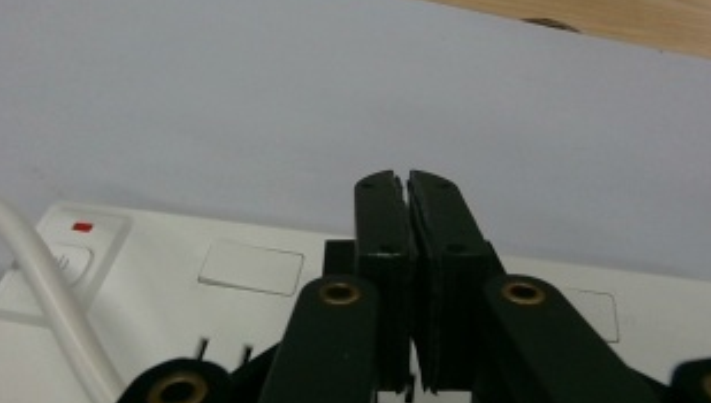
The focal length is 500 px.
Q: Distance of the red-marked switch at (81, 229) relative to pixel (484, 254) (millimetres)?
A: 135 mm
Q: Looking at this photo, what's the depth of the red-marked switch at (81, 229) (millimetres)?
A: 159 mm
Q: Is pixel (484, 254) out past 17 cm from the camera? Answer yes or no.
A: No
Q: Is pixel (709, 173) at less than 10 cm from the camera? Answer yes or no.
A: No
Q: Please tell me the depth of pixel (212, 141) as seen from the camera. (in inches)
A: 8.4 in
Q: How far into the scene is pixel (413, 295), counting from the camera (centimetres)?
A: 7.9 cm
